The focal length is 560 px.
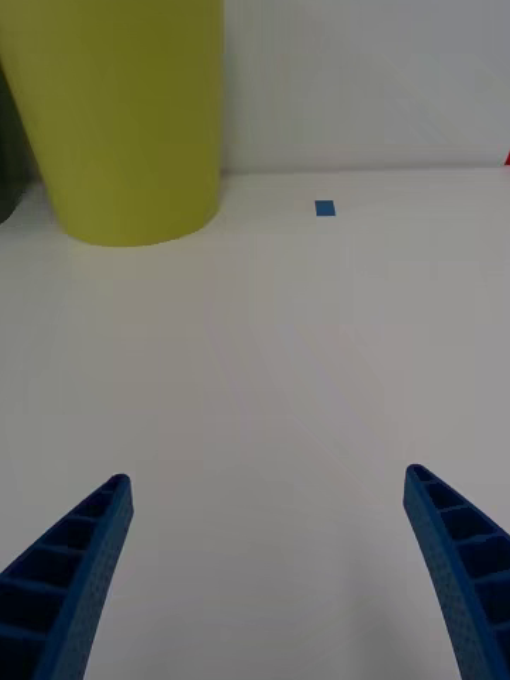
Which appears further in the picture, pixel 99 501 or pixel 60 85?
pixel 60 85

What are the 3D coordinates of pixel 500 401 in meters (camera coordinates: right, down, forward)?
(0.144, 0.036, 0.323)

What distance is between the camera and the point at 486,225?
0.51 metres

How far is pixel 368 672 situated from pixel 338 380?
16.8 cm

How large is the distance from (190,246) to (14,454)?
0.25 metres

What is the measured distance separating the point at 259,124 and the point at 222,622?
512 mm

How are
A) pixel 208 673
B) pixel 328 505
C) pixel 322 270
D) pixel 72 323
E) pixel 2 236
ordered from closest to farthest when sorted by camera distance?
1. pixel 208 673
2. pixel 328 505
3. pixel 72 323
4. pixel 322 270
5. pixel 2 236

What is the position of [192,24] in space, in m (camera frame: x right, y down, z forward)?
(-0.046, -0.233, 0.403)

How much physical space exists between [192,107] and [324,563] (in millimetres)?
357

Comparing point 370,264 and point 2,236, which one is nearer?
point 370,264

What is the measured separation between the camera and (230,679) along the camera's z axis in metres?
0.21

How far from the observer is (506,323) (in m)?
0.39

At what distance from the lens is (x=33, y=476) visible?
0.29 m

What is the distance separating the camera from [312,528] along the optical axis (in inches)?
10.19

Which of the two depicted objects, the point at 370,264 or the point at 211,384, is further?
the point at 370,264

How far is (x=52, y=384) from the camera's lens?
347 mm

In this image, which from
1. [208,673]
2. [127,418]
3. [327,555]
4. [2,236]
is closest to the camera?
[208,673]

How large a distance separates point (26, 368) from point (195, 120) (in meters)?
0.24

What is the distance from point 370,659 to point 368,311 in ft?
0.79

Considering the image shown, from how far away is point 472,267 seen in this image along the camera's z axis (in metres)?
0.45

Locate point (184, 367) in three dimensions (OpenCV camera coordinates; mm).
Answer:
(-45, 17, 356)

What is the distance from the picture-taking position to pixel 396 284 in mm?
431

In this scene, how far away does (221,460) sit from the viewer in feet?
0.96
